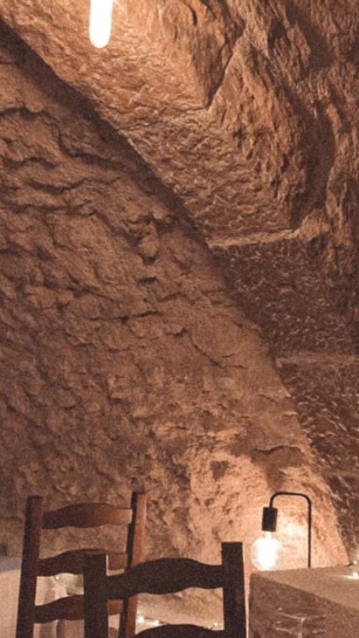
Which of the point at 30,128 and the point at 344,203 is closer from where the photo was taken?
the point at 344,203

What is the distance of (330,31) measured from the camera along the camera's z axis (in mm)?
2731

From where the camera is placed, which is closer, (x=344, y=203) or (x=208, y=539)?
(x=344, y=203)

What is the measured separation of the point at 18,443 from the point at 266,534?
4.35 ft

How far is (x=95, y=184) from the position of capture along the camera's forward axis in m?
3.38

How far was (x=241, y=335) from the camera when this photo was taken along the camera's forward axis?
3.39 meters

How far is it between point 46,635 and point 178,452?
0.81m

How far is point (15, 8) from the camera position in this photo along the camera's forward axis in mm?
2574

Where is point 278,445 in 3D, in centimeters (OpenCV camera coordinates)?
(33, 42, 354)

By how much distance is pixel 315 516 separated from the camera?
352 cm

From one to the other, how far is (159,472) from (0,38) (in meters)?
1.61

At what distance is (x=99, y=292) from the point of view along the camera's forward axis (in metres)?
3.65

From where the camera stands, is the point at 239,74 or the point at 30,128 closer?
the point at 239,74

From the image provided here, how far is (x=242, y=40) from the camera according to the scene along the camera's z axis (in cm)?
260

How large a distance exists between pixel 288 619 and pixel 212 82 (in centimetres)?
131

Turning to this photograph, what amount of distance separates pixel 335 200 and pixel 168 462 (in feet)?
4.71

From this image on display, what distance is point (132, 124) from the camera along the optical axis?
9.05 ft

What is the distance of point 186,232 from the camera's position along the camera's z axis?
3.28m

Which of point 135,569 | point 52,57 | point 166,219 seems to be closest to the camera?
point 135,569

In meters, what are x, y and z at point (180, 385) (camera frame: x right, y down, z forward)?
(0.00, 0.23, 3.64)

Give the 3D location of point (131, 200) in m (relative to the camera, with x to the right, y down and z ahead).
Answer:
(-0.15, -0.36, 3.34)

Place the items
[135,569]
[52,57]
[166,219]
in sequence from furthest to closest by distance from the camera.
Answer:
1. [166,219]
2. [52,57]
3. [135,569]

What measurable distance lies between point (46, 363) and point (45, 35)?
1.68 metres
